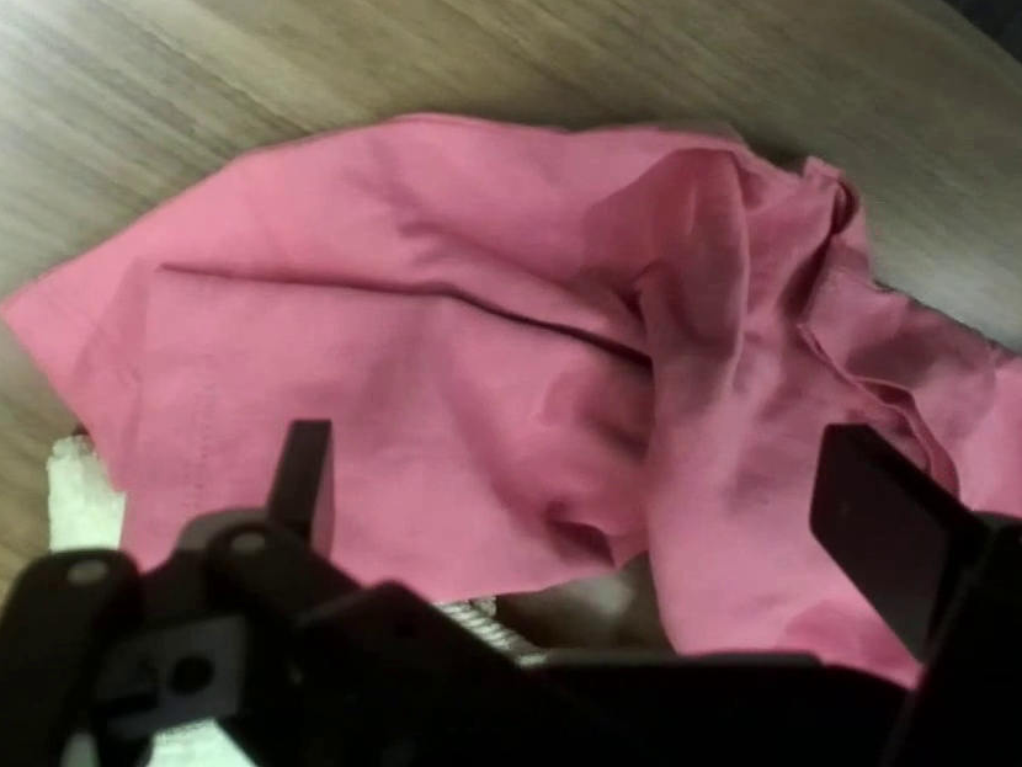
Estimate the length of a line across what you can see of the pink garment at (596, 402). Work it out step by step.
Physical size ≈ 12.2 cm
Edge pixels: (567, 580), (642, 127)
Size in the image = sqrt((642 - 567)^2 + (580 - 127)^2) = 459 px
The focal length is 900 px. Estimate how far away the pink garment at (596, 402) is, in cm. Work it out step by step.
Distance from the camera = focal length * physical size / size in the image = 900 * 12.2 / 459 = 23.9 cm
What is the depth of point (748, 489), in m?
0.234
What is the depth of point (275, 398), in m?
0.223
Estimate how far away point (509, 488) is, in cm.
23.7
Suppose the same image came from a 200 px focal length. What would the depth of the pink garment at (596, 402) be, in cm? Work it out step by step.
Distance from the camera = focal length * physical size / size in the image = 200 * 12.2 / 459 = 5.3 cm
